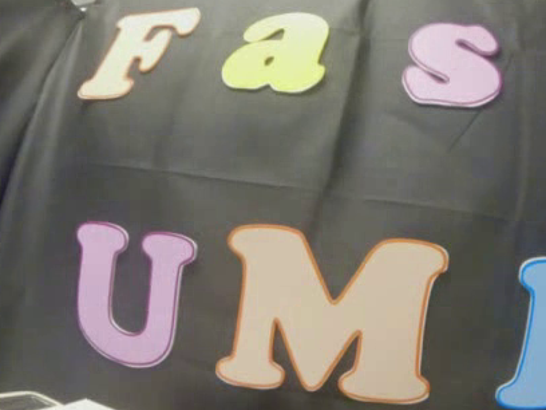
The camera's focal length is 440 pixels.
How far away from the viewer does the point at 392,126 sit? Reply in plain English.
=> Close to 71.4 cm.
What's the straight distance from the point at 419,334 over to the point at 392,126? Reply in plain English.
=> Straight line: 40.1 cm.
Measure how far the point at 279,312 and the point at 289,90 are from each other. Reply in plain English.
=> Around 46.2 cm.
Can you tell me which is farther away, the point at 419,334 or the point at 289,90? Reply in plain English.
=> The point at 289,90 sits farther back.
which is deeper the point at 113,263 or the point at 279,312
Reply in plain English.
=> The point at 113,263, it's more distant.
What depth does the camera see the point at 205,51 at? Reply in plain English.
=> Approximately 87.9 cm.
